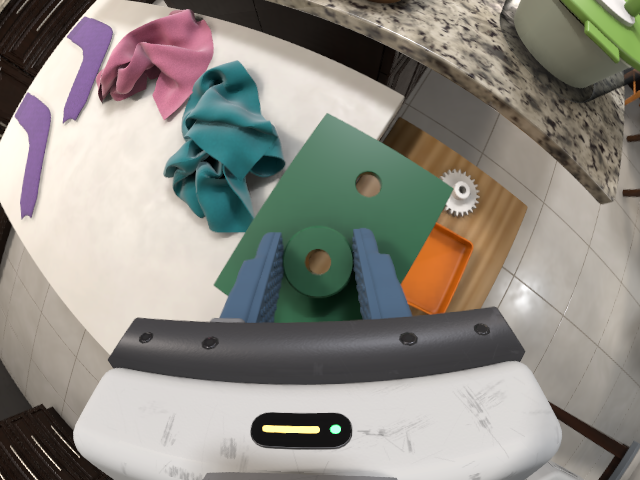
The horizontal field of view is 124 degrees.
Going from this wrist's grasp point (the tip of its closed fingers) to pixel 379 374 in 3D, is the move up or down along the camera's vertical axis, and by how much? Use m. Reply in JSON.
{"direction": "down", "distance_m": 0.026}

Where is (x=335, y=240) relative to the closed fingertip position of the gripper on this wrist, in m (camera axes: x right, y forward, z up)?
(0.009, -0.010, 0.003)

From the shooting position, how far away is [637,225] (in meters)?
1.128

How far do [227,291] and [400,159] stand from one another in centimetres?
13.2

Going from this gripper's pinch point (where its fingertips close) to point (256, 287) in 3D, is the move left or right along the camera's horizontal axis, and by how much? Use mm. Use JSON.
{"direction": "left", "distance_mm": 24}

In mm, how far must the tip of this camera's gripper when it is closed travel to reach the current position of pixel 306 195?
32

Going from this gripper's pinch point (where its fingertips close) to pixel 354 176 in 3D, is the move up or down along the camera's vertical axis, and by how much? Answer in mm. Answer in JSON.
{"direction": "up", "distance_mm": 41}

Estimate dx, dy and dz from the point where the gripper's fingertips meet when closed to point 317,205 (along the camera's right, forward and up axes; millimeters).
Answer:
(0, 9, 24)

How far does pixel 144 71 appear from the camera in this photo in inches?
16.10

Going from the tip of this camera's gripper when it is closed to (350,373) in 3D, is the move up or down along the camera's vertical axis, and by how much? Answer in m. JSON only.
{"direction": "down", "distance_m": 0.026}

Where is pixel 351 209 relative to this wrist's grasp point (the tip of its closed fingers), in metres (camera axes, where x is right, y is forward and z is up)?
(0.019, 0.008, 0.021)

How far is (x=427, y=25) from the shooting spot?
1.001 ft

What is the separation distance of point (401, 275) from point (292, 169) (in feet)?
0.296

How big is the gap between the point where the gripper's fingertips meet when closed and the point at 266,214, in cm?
3.7

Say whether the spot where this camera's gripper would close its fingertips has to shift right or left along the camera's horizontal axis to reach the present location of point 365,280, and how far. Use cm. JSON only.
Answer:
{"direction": "right", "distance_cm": 1.9}

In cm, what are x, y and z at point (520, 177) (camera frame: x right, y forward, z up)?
(97.6, 119.2, 30.4)

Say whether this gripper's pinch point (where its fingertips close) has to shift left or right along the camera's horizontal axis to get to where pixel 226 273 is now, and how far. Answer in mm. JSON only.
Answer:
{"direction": "left", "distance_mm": 55}

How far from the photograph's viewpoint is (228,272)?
0.171 metres

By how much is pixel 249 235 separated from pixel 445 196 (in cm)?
12.1

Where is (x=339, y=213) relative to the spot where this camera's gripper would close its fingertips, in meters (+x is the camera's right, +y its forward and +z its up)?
(0.012, 0.008, 0.019)
